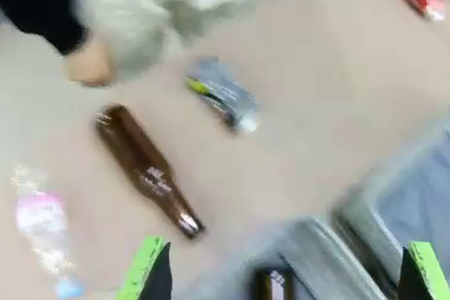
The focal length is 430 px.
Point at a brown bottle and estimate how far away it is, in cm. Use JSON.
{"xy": [131, 147], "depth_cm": 51.0}
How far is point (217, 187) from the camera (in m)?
0.556
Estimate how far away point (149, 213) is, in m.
0.529
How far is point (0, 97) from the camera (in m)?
1.485
